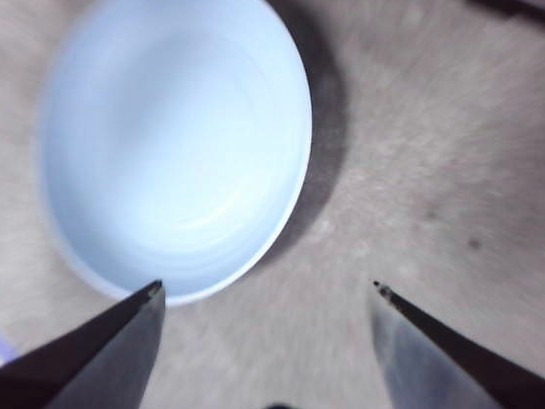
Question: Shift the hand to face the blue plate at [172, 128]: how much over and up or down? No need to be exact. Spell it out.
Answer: left by seven centimetres; up by one centimetre

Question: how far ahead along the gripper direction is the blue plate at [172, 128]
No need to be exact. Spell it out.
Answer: eighteen centimetres

